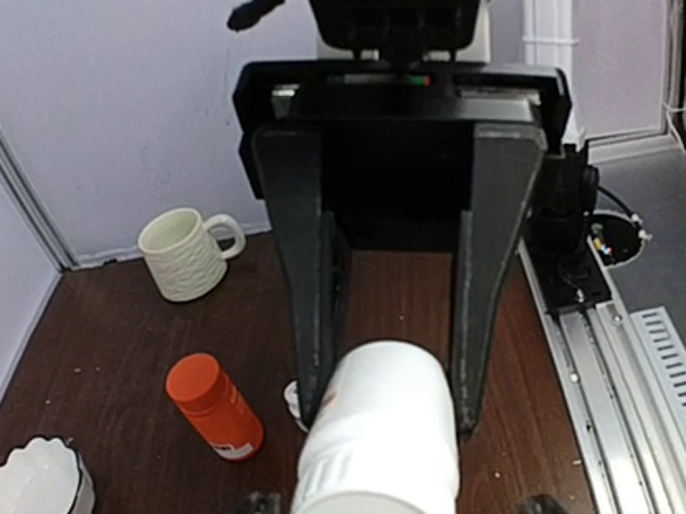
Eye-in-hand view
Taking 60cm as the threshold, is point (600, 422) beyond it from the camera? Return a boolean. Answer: false
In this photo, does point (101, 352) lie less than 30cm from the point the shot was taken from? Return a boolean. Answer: false
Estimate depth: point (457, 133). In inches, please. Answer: Roughly 5.7in from the viewpoint.
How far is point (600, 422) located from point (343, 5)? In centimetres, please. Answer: It's about 44.7cm.
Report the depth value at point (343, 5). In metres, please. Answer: Point (343, 5) sits about 0.102m away.
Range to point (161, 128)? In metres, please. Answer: Close to 0.763m.
